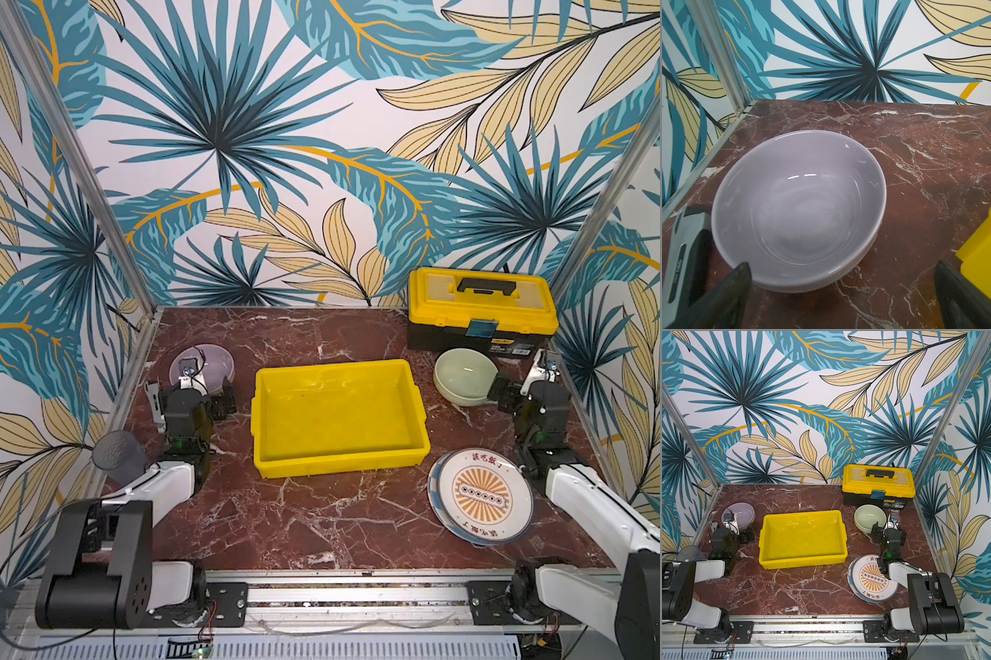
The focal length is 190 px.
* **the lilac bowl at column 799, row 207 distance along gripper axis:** 12.1 cm
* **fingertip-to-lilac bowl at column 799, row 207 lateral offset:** 5.1 cm to the left
